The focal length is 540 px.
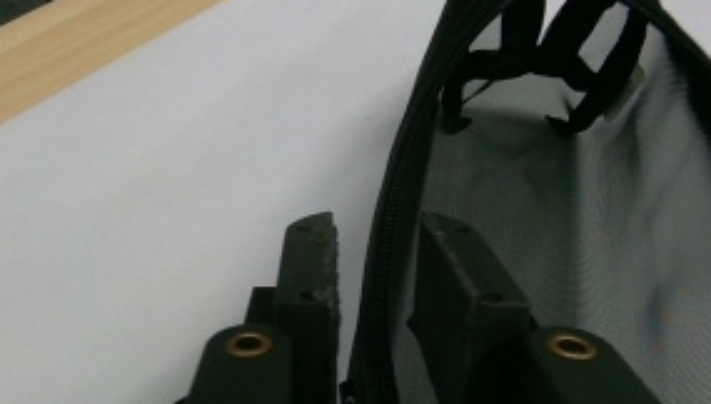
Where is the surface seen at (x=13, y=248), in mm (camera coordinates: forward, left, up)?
(192, 127, -17)

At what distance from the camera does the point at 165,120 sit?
0.227 metres

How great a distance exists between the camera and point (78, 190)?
0.207m

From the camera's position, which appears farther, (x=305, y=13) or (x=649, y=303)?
(x=305, y=13)

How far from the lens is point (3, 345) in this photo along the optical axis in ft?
0.563

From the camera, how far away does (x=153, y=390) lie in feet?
0.539

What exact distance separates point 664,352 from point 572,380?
13.0 cm

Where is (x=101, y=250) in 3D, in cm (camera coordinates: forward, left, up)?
(19.2, 9.3, -1.8)

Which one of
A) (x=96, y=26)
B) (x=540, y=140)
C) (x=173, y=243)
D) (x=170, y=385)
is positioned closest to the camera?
(x=170, y=385)

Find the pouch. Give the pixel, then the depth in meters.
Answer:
(597, 233), 0.197 meters

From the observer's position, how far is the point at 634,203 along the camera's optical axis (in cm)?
20.3

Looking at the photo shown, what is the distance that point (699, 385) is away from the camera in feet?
0.535

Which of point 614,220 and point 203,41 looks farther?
point 203,41

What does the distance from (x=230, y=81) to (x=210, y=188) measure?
59 millimetres

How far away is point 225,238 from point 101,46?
15.2cm

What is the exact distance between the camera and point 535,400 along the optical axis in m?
0.067

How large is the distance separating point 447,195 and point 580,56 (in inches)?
2.63

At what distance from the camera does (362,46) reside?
0.830ft
